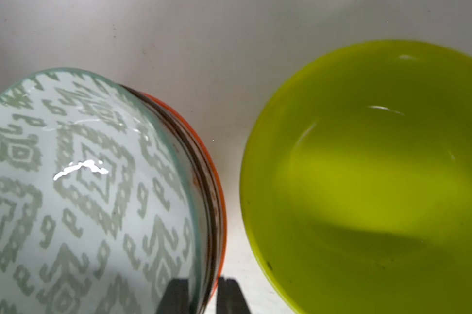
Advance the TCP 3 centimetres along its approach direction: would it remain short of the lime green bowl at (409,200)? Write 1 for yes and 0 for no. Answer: 1
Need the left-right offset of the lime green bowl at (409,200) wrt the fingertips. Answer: 10.1 centimetres right
